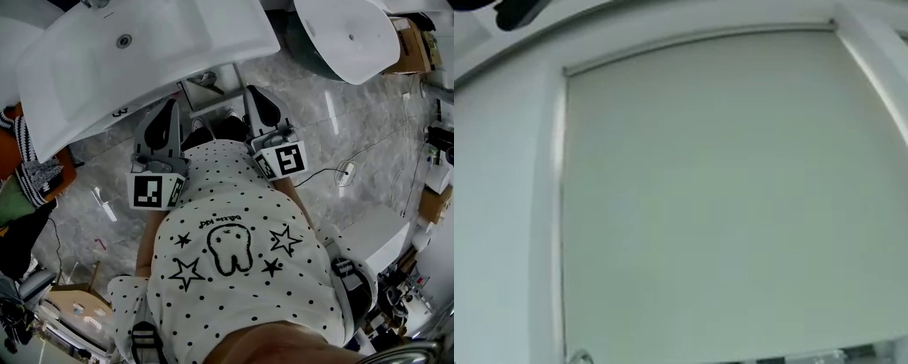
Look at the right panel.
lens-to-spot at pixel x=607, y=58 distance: 152 cm
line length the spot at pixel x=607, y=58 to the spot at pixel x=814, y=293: 153 cm
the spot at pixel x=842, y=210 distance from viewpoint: 91 cm
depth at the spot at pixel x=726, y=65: 136 cm
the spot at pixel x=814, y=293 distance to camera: 77 cm
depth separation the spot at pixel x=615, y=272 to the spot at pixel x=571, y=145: 35 cm
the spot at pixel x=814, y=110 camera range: 116 cm
